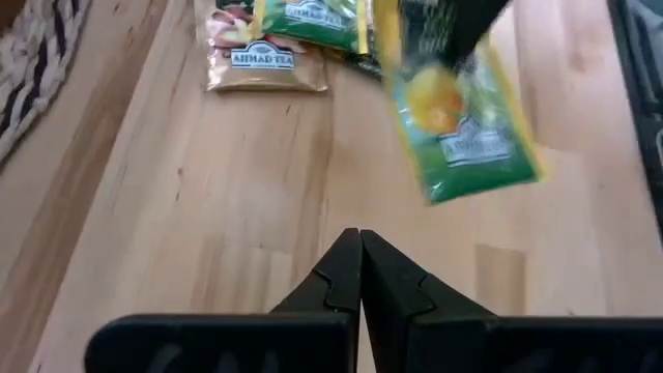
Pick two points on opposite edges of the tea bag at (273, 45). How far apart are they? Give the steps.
True size ≈ 5.9 cm
Edge pixels: (204, 45), (315, 45)
Size in the image = 315 − 204 = 111 px
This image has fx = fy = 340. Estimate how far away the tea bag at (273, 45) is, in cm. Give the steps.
Distance = focal length × true size ÷ size in the image = 340 × 5.9 ÷ 111 = 18.1 cm
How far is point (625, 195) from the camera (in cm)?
21.3
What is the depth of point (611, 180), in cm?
21.4
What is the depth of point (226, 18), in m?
0.182
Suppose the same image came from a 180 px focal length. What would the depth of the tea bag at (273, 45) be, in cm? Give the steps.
Distance = focal length × true size ÷ size in the image = 180 × 5.9 ÷ 111 = 9.6 cm
